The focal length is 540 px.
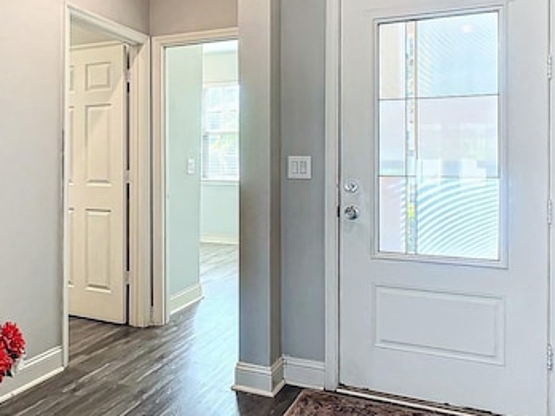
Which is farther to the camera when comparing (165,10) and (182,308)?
(182,308)

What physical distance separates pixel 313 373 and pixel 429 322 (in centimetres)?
67

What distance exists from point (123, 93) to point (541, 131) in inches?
103

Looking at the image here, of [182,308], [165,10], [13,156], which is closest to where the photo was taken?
[13,156]

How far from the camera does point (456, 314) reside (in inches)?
111

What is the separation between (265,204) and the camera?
2.88m

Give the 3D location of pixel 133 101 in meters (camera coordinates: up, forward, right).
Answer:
(0.78, 3.79, -1.05)

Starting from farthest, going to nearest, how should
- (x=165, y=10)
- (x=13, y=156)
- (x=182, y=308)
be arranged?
(x=182, y=308) > (x=165, y=10) > (x=13, y=156)

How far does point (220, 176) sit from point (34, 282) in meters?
5.49

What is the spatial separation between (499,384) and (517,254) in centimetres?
62

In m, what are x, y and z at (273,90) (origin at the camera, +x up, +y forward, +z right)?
(0.63, 2.86, -0.03)

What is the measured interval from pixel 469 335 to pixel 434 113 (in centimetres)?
108

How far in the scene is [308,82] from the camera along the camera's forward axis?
2.92m

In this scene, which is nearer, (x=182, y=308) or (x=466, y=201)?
(x=466, y=201)

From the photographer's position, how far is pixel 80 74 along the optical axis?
12.8ft

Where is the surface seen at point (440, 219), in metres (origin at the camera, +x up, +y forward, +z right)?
(-0.05, 2.82, 0.79)

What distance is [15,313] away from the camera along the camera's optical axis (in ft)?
8.94

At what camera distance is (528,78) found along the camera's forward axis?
2.61 meters

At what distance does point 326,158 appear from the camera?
9.57 feet

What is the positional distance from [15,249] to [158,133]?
1467 millimetres

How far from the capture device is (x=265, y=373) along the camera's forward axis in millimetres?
2923

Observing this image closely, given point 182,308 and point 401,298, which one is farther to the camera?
point 182,308

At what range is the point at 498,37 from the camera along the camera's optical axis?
8.70 feet
